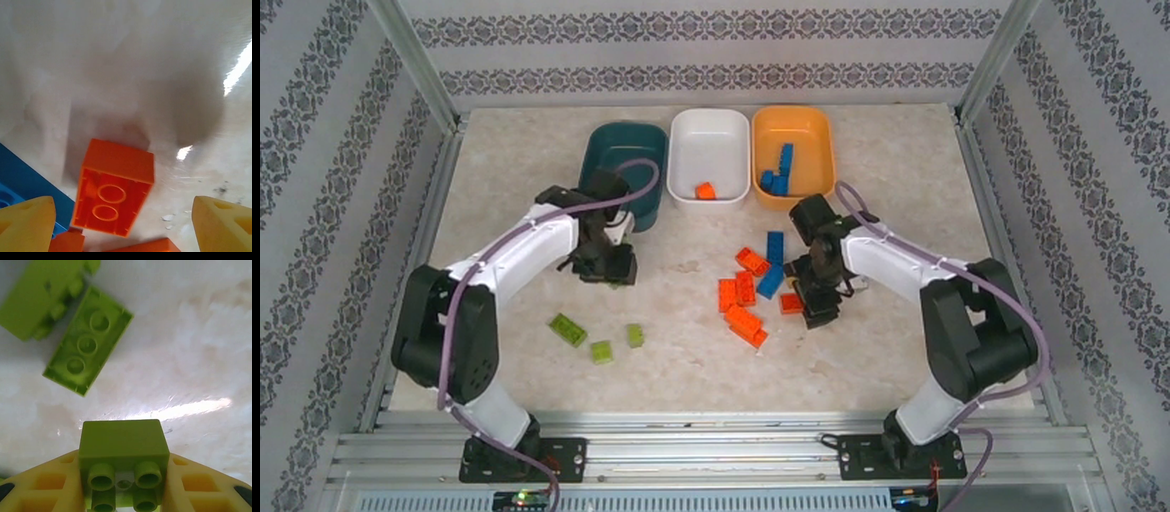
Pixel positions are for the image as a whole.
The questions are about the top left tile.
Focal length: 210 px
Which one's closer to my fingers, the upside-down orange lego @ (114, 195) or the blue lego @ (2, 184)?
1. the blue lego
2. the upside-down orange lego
2. the upside-down orange lego
